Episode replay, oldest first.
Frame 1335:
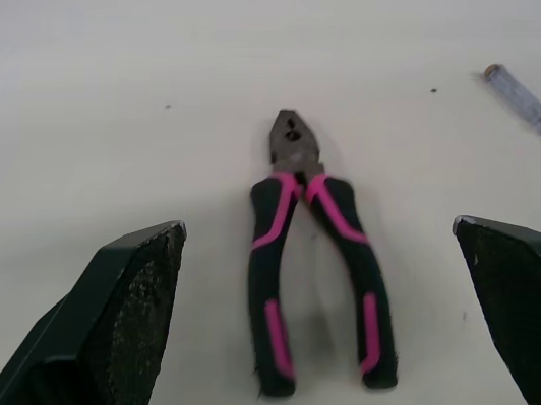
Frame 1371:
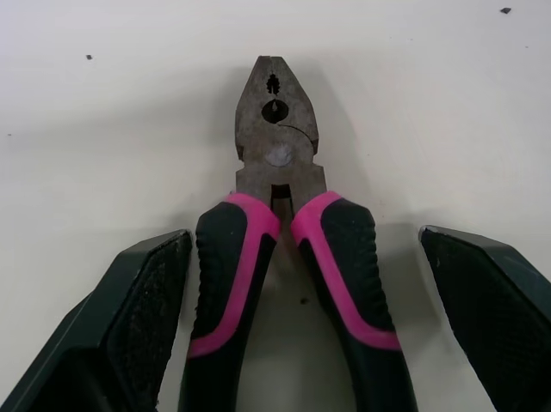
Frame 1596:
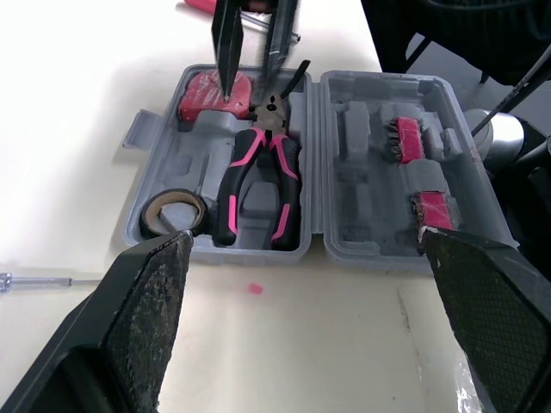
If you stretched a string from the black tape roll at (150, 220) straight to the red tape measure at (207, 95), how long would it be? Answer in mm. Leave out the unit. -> 127
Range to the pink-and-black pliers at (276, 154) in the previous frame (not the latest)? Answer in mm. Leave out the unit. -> 99
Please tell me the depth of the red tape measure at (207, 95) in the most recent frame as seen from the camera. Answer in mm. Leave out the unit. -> 285
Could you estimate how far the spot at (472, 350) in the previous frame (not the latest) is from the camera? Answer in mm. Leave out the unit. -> 77
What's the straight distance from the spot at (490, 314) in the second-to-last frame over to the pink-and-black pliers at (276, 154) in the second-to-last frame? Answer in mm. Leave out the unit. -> 65
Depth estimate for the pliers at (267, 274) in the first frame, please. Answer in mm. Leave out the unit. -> 146
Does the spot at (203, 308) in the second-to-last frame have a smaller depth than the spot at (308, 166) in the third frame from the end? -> yes
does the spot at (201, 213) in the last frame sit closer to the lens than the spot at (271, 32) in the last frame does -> no
